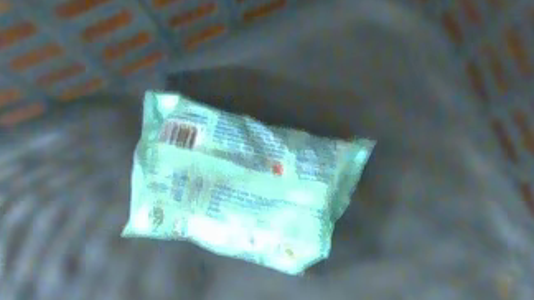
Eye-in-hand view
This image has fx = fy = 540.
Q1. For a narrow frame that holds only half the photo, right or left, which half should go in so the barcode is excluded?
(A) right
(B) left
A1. (A)

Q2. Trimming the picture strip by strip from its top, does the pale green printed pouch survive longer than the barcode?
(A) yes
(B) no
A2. (A)

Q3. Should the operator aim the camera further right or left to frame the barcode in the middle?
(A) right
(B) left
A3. (B)

